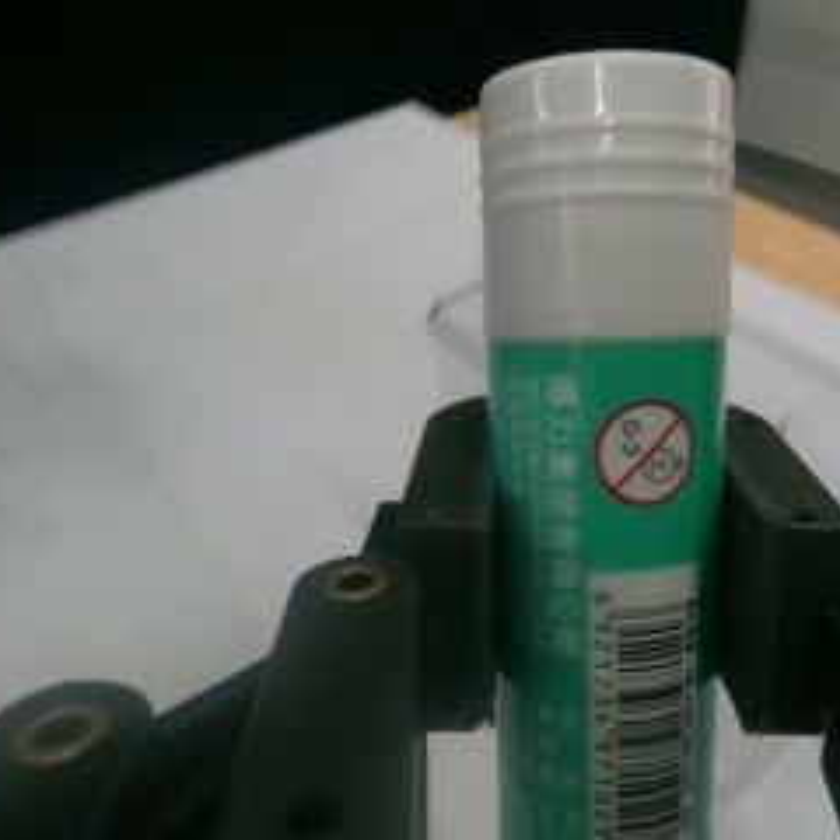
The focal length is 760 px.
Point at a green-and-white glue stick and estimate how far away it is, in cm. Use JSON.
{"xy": [603, 120], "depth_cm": 7.3}
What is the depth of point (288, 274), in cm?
42.3
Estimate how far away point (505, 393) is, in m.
0.08
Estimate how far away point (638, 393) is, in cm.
7.9
